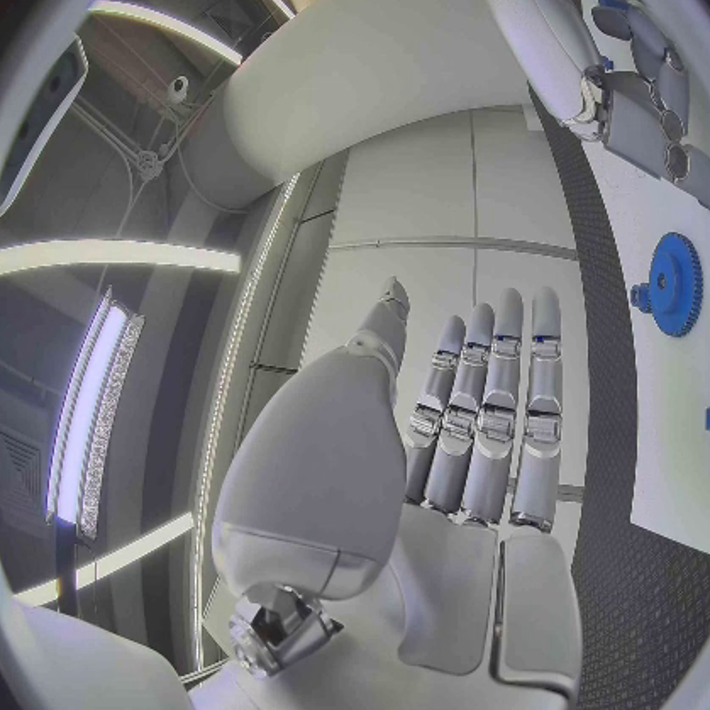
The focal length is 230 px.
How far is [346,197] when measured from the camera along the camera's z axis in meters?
1.405

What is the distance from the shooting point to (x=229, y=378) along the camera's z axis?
154.0 centimetres

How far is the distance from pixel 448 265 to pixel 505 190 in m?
0.484

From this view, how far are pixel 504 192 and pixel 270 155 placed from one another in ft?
5.083

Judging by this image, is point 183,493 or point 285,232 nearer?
point 183,493

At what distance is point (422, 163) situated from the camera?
1.184 metres

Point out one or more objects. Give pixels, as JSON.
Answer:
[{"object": "blue gear", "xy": [671, 285]}]

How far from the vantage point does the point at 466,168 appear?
3.408 ft

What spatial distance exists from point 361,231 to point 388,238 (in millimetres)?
189

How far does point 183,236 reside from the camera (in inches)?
59.74

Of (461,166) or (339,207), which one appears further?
(339,207)

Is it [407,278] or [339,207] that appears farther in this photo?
[339,207]

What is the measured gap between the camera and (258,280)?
1.752 meters

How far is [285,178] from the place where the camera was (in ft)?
5.393

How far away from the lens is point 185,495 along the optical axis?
4.154 feet

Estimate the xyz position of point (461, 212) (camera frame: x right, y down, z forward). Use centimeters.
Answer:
(52.4, -58.5, 100.4)

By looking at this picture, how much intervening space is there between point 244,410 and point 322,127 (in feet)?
5.654

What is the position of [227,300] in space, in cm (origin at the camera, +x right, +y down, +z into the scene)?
(-95.0, -33.0, 157.4)
